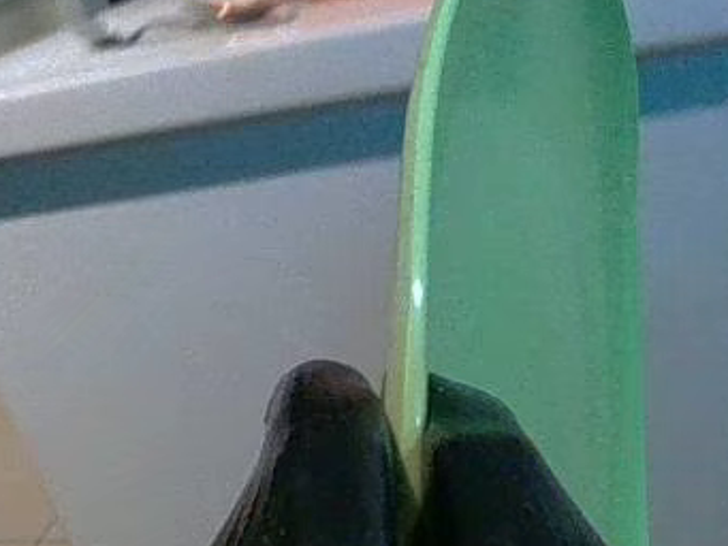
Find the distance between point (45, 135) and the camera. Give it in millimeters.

500 mm

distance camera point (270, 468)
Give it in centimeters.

7.1 cm

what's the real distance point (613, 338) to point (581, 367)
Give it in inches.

0.7 in

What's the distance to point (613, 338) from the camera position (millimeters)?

214 mm

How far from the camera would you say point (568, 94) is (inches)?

7.3 in

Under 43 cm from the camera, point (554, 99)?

yes

